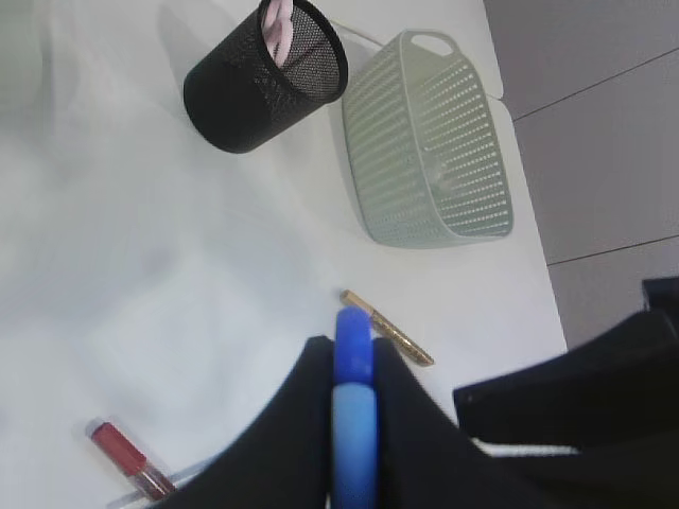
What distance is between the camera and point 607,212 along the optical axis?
1.24 m

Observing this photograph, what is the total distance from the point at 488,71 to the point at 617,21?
590 mm

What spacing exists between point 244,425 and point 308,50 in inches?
11.30

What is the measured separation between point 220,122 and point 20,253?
0.16 meters

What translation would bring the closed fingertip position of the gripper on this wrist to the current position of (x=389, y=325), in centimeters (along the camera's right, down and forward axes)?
(4.4, 5.2, 37.0)

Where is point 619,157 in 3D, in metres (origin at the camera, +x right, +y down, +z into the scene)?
(0.641, -0.182, 1.213)

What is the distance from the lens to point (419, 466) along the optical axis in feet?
0.23

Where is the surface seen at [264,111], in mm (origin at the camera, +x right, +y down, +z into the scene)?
(-55, -89, 374)

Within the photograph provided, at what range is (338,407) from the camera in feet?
0.29

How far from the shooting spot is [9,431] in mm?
276

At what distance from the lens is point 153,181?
37.1 centimetres

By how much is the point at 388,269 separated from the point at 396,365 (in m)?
0.43

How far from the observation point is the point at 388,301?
0.52m

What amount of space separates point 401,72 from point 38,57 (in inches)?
11.31

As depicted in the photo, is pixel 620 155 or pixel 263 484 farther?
pixel 620 155

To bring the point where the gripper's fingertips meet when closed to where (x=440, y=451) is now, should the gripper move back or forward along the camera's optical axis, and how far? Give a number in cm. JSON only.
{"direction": "back", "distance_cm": 4.6}

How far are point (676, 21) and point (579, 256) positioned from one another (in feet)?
1.80

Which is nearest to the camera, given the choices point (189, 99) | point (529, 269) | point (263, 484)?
point (263, 484)

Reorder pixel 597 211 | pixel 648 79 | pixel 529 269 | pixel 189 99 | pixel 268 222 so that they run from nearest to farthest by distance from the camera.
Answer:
pixel 189 99, pixel 268 222, pixel 529 269, pixel 648 79, pixel 597 211

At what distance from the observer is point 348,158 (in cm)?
53.1

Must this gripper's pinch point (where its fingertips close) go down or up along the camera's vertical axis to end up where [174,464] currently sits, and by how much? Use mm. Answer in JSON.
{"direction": "down", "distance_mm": 112}

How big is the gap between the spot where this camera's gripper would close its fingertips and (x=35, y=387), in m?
0.24

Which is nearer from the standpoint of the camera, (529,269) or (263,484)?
(263,484)

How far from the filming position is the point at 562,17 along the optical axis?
1286 mm

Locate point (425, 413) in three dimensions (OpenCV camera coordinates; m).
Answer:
(0.014, 0.029, 0.085)

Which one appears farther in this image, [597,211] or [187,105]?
[597,211]

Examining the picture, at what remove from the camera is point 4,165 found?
30.8cm
